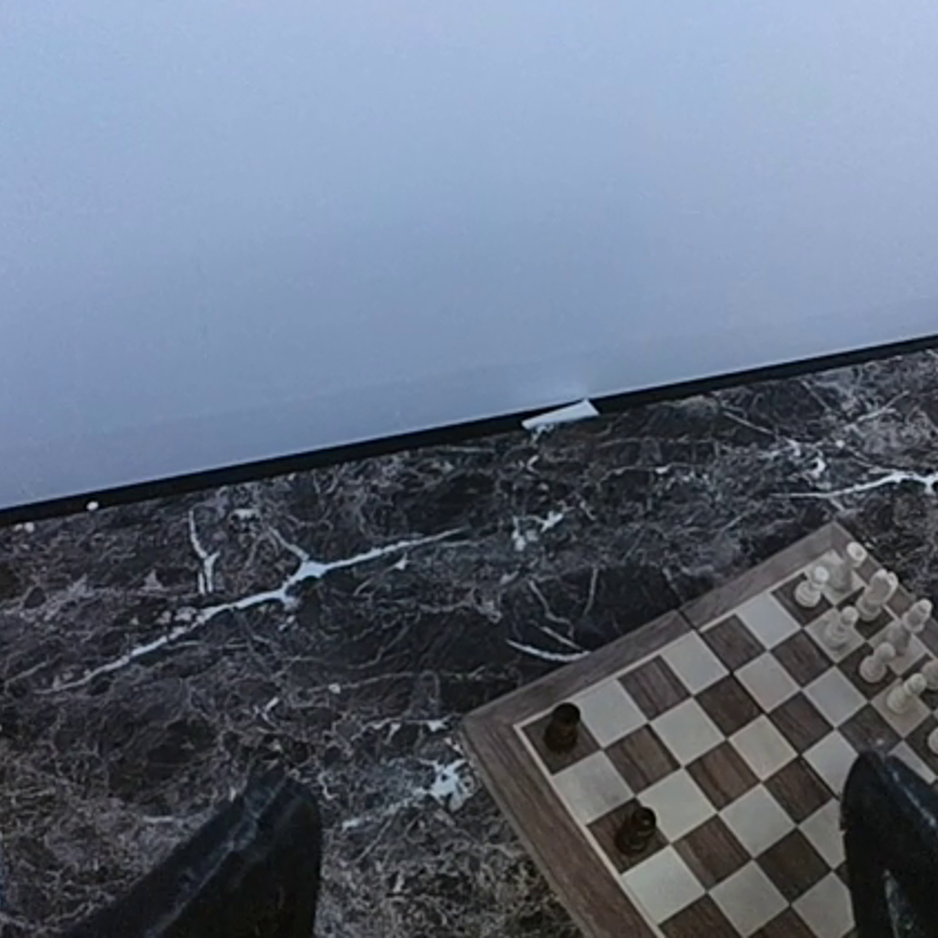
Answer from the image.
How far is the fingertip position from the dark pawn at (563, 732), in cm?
28.0 cm
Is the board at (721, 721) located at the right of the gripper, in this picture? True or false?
True
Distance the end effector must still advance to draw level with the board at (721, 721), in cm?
21.8 cm
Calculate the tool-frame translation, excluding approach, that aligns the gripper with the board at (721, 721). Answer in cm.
Right by 8.0 cm / down by 22.1 cm
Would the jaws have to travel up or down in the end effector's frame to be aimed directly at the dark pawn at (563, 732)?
Down
